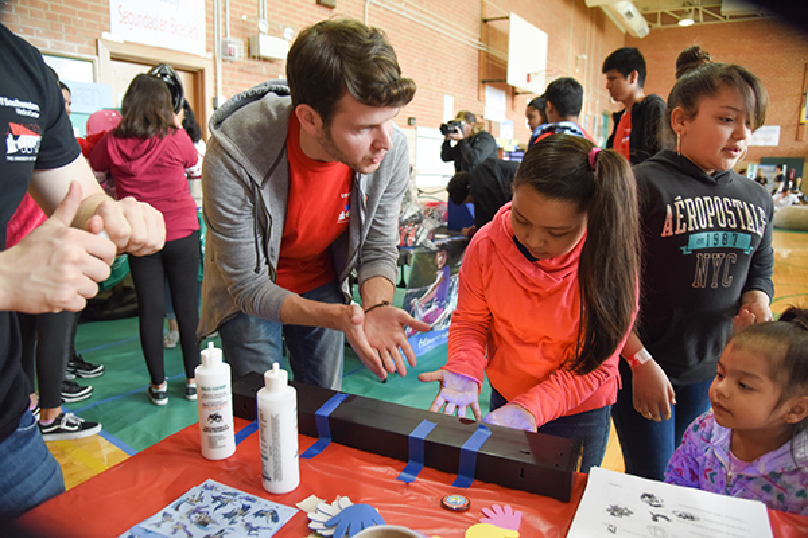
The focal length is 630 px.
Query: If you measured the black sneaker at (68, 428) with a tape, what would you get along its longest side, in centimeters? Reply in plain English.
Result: Maybe 21.1 centimetres.
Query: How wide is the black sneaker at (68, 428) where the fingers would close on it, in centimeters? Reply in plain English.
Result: About 8.9 centimetres, judging by the image.
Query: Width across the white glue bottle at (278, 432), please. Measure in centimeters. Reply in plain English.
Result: I'd say 5.6 centimetres.
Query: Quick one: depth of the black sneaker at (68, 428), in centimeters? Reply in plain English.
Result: 218.7 centimetres or so.
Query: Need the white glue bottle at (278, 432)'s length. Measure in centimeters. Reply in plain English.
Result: It's about 19.1 centimetres long.
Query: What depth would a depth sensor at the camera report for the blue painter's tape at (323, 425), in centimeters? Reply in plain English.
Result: I'd say 107.4 centimetres.
